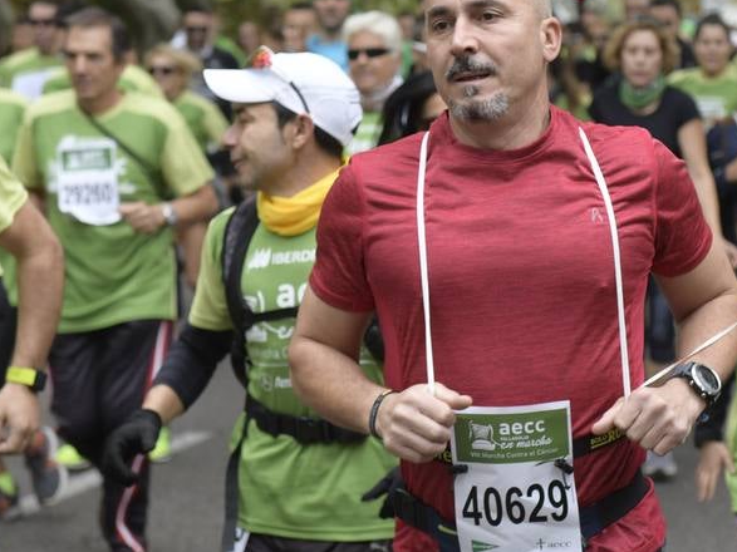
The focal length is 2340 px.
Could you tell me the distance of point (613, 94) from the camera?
432 inches

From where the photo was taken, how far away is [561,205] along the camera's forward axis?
402 centimetres

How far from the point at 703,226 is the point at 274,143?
4.48ft

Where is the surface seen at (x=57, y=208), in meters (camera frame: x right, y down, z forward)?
(-1.22, -0.26, 9.25)

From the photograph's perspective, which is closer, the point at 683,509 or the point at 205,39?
the point at 683,509

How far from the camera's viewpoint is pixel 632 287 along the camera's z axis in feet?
13.4

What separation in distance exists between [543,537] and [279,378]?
57.8 inches

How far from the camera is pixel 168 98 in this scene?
1406cm

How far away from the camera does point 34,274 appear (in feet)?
18.1

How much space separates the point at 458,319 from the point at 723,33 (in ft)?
33.1

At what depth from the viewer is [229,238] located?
5485mm

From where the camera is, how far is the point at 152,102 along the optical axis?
933cm

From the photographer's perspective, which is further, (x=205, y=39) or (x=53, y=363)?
(x=205, y=39)

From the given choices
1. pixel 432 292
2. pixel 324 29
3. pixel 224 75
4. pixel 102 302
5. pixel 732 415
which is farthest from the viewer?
pixel 324 29

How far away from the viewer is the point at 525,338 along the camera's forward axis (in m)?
3.98

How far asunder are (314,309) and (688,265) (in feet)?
2.25

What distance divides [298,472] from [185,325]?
0.51 metres

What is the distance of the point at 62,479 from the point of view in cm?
1060

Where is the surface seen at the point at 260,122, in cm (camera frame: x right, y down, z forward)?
(-24, -35, 534)

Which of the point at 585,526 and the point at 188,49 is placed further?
the point at 188,49

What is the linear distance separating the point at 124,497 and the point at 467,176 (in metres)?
4.95

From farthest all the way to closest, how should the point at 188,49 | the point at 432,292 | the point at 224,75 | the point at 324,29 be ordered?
the point at 188,49 → the point at 324,29 → the point at 224,75 → the point at 432,292

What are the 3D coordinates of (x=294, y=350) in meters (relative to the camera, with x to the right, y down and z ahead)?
(-0.14, 0.14, 4.33)
